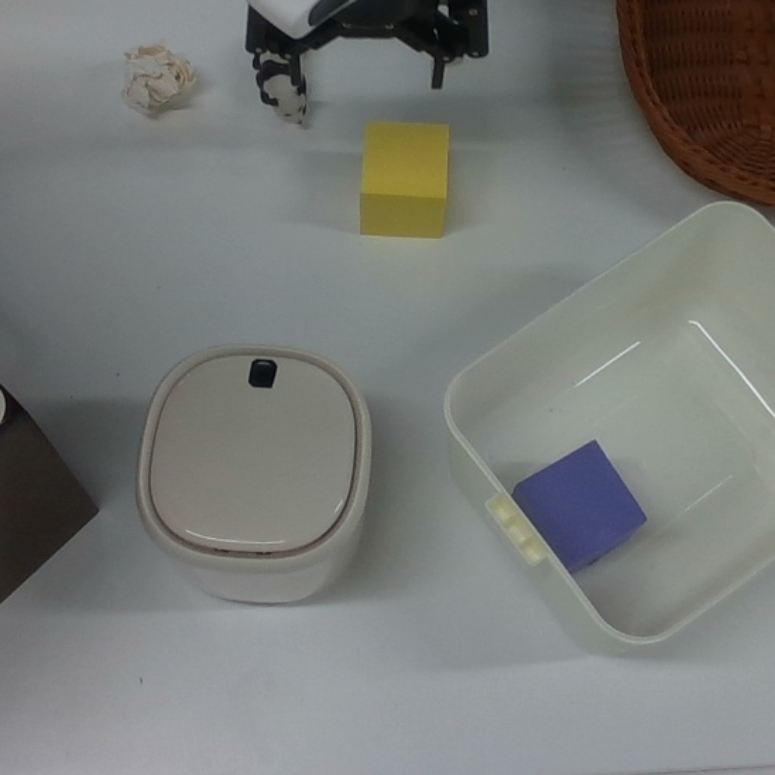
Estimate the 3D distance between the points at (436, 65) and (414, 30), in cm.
5.1
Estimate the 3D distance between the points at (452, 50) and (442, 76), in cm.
3.9
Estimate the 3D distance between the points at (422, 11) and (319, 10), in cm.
12.2
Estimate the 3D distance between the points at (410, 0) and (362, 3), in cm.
3.0
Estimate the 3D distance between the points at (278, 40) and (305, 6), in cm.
16.1
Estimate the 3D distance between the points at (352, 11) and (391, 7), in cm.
2.2
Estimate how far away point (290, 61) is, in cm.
80.2
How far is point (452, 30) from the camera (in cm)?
79.3
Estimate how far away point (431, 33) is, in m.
0.775
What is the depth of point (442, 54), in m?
0.790
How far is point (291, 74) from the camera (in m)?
0.817
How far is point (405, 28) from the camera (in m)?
0.753
